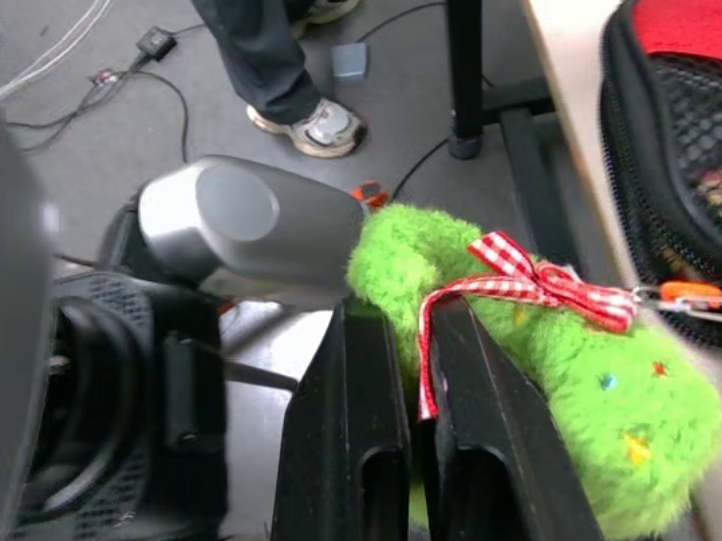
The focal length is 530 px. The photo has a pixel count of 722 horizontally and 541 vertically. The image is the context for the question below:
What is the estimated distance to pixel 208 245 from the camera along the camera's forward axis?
0.289m

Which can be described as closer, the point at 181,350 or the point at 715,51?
the point at 715,51

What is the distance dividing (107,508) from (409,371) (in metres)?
0.188

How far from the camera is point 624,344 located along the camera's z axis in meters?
0.089

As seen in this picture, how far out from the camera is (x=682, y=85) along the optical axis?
0.170m

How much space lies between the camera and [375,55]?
1179 millimetres

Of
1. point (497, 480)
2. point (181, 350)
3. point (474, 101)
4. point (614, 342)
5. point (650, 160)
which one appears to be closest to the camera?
point (497, 480)

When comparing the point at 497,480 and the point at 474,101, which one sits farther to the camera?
the point at 474,101

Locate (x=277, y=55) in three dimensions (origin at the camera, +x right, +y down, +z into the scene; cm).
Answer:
(-15.0, -38.8, 93.2)

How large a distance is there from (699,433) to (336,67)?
3.961ft

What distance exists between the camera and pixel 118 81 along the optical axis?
132.8 centimetres

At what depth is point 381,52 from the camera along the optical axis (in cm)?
117.8

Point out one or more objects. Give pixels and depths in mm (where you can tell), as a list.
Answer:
- green plush charm [563, 372]: 88 mm
- small chain [710, 307]

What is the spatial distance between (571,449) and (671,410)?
0.016m

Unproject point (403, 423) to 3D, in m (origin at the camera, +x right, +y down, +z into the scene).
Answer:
(0.005, 0.019, 0.065)

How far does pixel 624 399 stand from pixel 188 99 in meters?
1.334

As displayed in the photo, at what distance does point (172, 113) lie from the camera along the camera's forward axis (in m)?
1.254

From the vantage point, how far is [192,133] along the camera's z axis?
122.0cm
